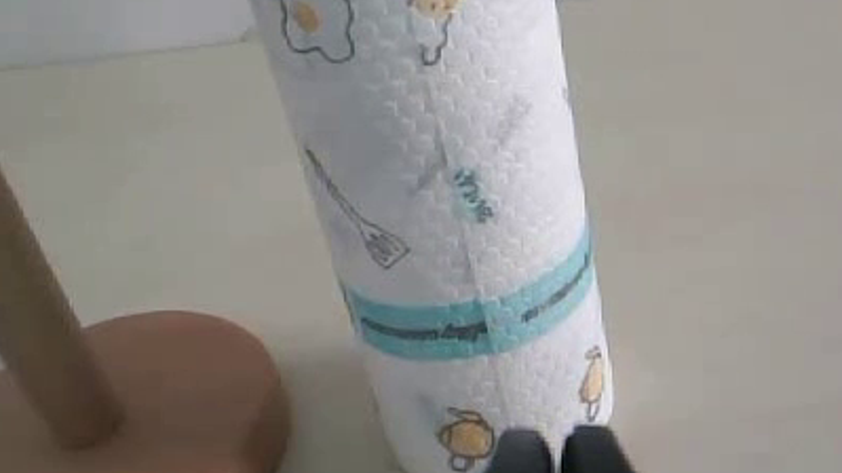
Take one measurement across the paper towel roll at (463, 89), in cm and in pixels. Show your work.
Real span ≈ 7.6 cm
Endpoints: (297, 136), (563, 61)
Span in the image = √((563 - 297)² + (136 - 61)²) = 276 px
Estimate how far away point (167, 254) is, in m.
0.502
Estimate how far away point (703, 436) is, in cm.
35.6
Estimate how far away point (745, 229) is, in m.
0.451
